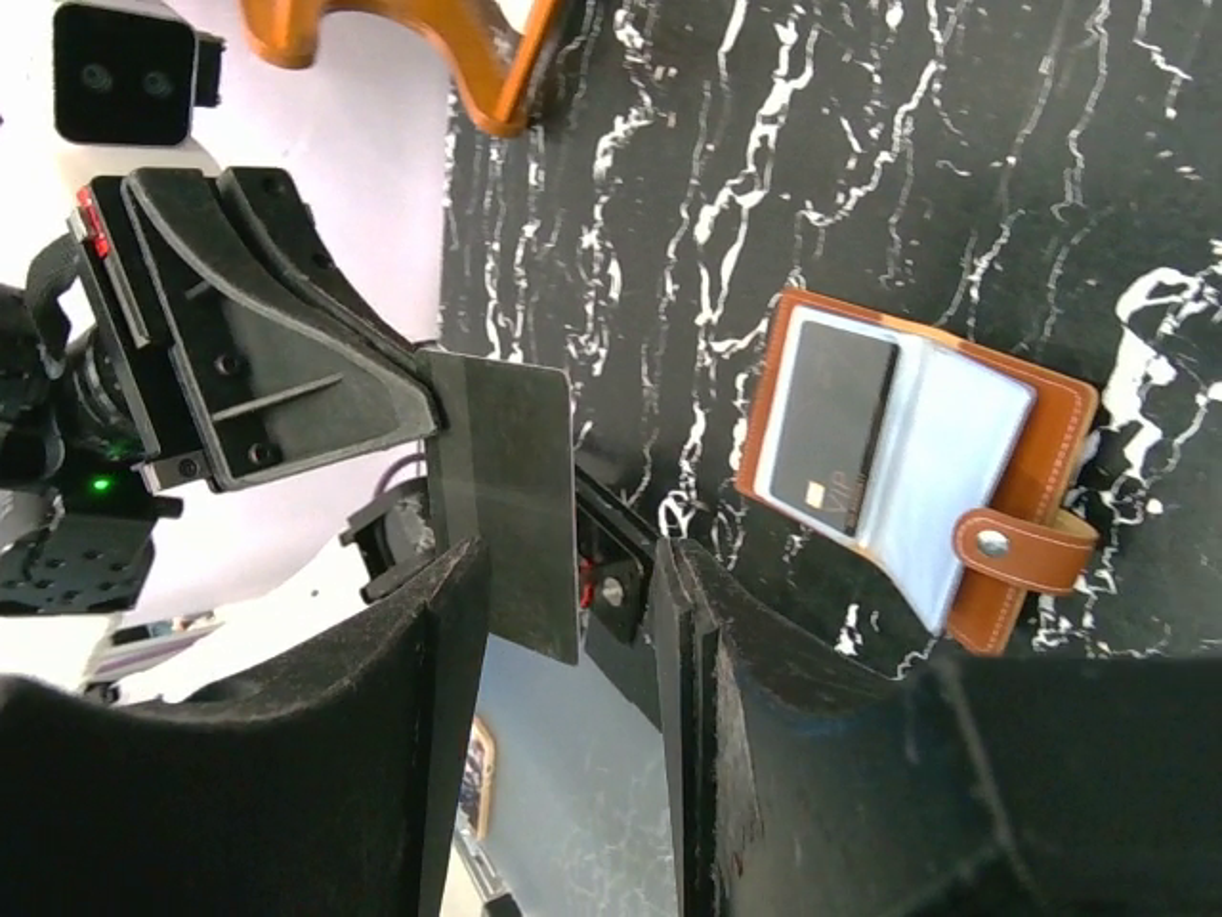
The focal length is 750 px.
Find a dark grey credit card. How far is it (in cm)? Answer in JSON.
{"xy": [833, 405], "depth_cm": 32.5}
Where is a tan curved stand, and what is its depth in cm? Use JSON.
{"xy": [281, 27], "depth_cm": 44.3}
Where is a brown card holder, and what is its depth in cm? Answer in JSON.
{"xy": [1020, 545], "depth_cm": 23.1}
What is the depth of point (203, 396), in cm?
22.4
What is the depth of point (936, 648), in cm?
31.2
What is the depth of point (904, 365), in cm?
29.6
